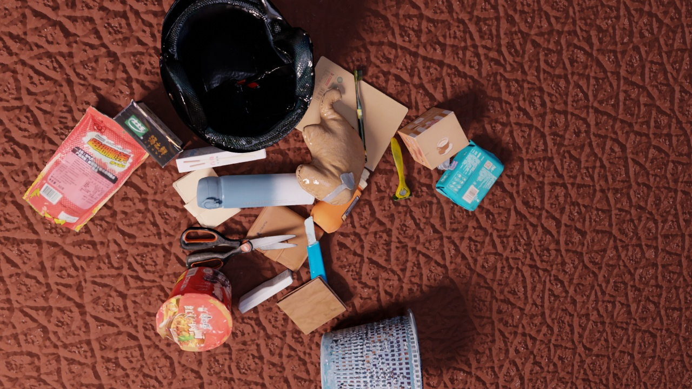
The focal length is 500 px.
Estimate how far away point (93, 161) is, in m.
0.853
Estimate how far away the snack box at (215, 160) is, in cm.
91.7
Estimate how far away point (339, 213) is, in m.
0.967
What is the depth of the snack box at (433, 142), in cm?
98.9
